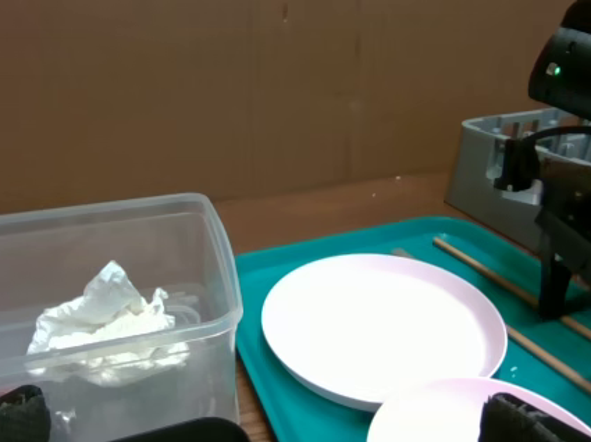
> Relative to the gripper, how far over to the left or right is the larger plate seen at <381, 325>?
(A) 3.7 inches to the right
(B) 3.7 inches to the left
(A)
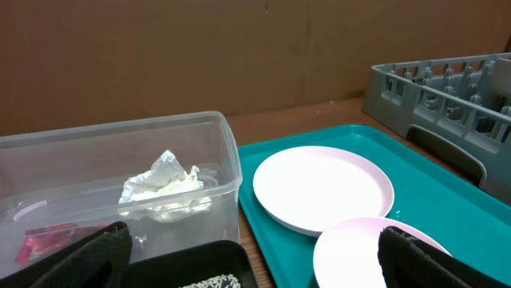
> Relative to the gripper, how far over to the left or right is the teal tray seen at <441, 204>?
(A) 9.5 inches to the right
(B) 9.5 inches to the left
(A)
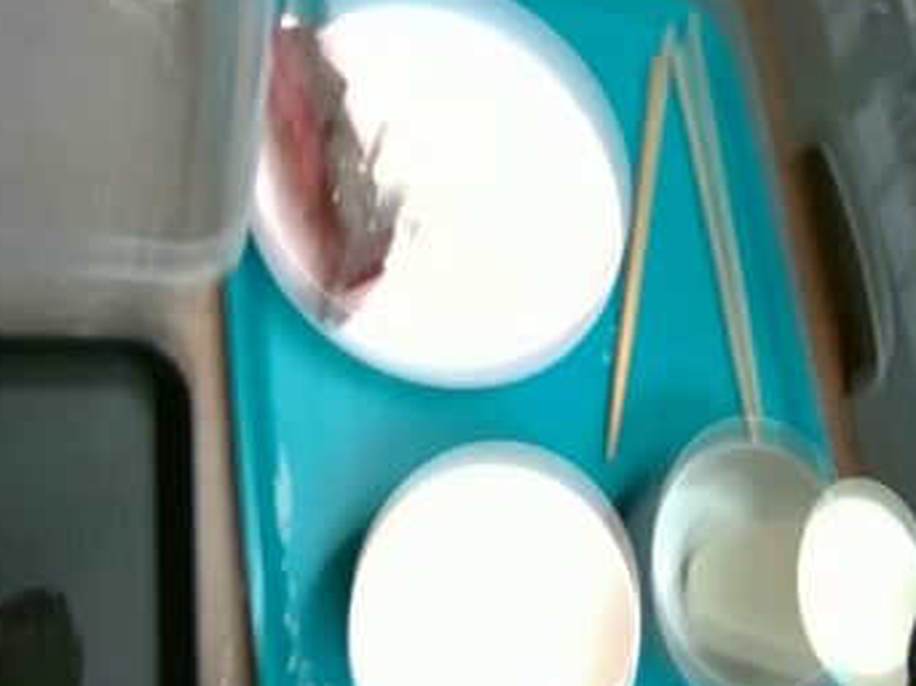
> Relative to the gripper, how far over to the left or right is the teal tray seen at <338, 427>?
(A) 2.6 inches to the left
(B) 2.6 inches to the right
(A)
